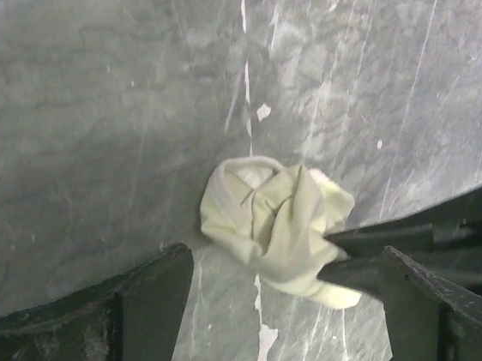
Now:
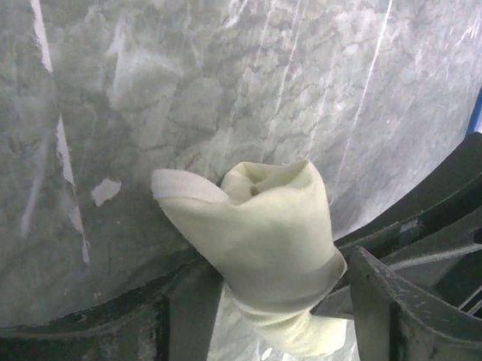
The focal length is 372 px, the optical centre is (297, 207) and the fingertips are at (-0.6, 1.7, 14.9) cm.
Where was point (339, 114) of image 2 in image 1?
[400, 83]
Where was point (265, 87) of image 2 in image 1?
[351, 55]
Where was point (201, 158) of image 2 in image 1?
[313, 100]
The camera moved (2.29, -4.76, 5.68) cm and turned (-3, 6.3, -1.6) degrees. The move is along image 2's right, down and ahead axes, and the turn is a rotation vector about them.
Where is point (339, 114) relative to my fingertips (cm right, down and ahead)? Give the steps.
Same point in image 1: (400, 83)
Lens distortion: small
Corrected for the turn = (400, 83) rotated by (3, -6.3, 1.6) degrees = (362, 67)
Shift in y = 67 - 114 = -47 px
Pixels from centre = 67 - 207 = -140 px
Depth = (focal length * move down - pixels from centre * move ahead) / shift = (372 * (-4.76) - (-140) * 5.68) / (-47) = (-1770.72 - (-795.2)) / (-47) = -975.52 / (-47) = 20.8 cm
Right of the camera = (x - centre x) * depth / focal length = (339 - 297) * 20.8 / 372 = 2.3 cm
Down from the camera = (y - centre y) * depth / focal length = (114 - 207) * 20.8 / 372 = -5.2 cm
From the fingertips = (right, down, depth) - fingertips = (2.3, -5.2, 20.8) - (-0.6, 1.7, 14.9) = (2.9, -6.9, 5.9) cm
Between the fingers? no
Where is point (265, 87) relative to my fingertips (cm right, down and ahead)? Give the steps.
Same point in image 1: (351, 55)
Lens distortion: small
Corrected for the turn = (351, 55) rotated by (3, -6.3, 1.6) degrees = (315, 35)
Shift in y = 35 - 87 = -52 px
Pixels from centre = 35 - 207 = -172 px
Depth = (focal length * move down - pixels from centre * move ahead) / shift = (372 * (-4.76) - (-172) * 5.68) / (-52) = (-1770.72 - (-976.96)) / (-52) = -793.76 / (-52) = 15.3 cm
Right of the camera = (x - centre x) * depth / focal length = (265 - 297) * 15.3 / 372 = -1.3 cm
Down from the camera = (y - centre y) * depth / focal length = (87 - 207) * 15.3 / 372 = -4.9 cm
From the fingertips = (right, down, depth) - fingertips = (-1.3, -4.9, 15.3) - (-0.6, 1.7, 14.9) = (-0.7, -6.6, 0.4) cm
Between the fingers? no
